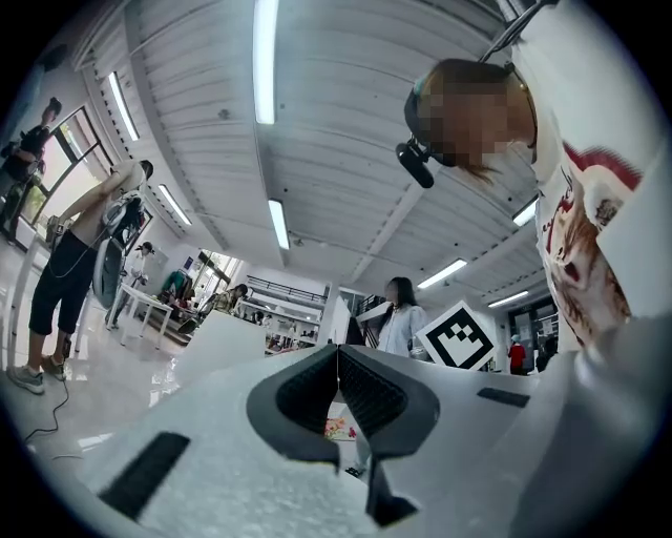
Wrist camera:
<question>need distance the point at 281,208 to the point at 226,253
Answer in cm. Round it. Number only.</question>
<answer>331</answer>
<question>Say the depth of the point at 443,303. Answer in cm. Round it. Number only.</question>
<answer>452</answer>
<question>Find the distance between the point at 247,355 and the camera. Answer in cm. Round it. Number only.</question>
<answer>28</answer>
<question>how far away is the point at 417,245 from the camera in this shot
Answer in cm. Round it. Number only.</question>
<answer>271</answer>
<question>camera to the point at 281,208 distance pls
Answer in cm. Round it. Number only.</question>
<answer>207</answer>
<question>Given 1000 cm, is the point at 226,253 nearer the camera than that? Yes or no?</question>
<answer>Yes.</answer>
